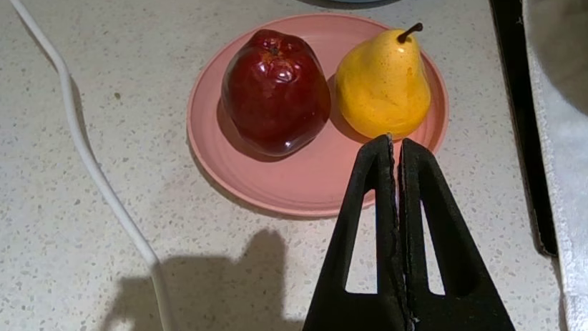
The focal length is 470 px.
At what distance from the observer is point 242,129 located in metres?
0.30

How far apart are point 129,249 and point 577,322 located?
0.28m

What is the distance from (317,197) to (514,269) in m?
0.14

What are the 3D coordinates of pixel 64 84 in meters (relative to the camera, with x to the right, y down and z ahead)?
(-0.181, -0.065, 0.391)

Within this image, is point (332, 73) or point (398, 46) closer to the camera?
point (398, 46)

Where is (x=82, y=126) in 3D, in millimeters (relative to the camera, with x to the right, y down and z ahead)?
(-159, -30, 371)

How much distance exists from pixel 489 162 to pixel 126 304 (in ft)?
0.87

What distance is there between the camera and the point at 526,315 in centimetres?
27.0

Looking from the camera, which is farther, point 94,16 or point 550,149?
point 94,16

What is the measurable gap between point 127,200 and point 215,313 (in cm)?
10.4

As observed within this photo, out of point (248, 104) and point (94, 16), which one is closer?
point (248, 104)

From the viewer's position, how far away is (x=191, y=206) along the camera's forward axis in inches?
12.88

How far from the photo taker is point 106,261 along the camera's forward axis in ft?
1.01

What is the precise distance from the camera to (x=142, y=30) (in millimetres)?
429

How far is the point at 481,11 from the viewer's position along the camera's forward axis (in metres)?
0.43

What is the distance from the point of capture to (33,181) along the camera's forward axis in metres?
0.35

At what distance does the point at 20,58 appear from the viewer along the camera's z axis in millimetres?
415

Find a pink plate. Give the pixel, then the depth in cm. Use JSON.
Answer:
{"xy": [287, 186], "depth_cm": 32.4}
